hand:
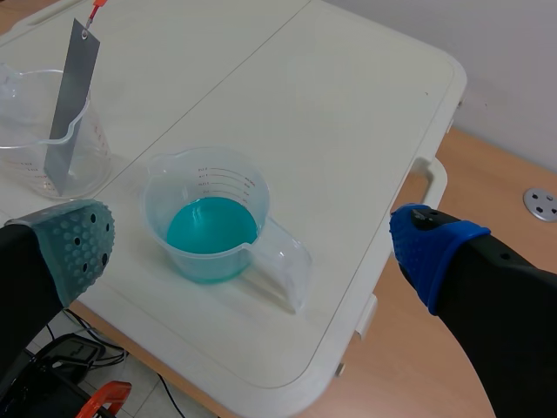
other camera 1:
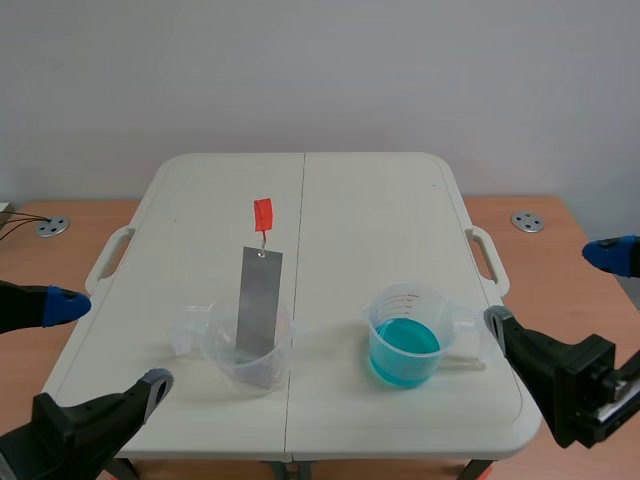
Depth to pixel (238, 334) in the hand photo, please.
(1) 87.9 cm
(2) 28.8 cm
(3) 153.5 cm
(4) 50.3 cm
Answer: 2
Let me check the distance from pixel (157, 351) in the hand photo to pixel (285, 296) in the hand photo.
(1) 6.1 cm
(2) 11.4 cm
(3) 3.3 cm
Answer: 2
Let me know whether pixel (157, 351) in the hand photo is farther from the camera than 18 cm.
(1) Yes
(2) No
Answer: 1
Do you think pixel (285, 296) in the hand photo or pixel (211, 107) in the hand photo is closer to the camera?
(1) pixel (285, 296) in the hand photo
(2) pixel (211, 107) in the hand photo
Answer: 1
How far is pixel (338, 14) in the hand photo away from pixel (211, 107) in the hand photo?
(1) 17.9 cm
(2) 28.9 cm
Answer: 2
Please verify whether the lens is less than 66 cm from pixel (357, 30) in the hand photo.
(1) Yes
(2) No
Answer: 1
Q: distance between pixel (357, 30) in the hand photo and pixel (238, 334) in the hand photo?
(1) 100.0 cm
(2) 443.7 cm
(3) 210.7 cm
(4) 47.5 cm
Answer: 4
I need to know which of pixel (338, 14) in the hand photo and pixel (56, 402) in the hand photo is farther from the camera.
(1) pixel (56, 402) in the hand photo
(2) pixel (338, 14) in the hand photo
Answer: 2
